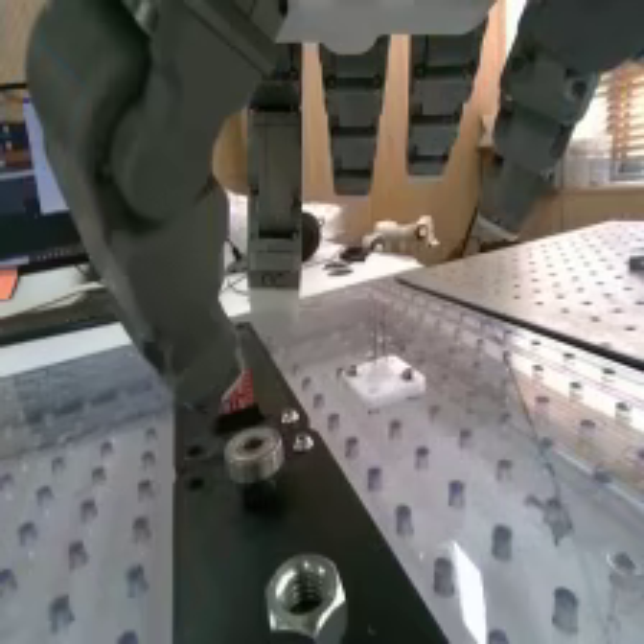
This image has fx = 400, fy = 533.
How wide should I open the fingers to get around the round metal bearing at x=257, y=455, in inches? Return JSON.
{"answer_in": 0.9}
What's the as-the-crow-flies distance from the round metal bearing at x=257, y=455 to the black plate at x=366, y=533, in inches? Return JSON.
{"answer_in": 1.8}
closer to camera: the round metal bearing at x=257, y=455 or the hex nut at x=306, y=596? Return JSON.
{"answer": "hex nut"}
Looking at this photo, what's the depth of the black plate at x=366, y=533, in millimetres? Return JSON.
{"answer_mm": 133}
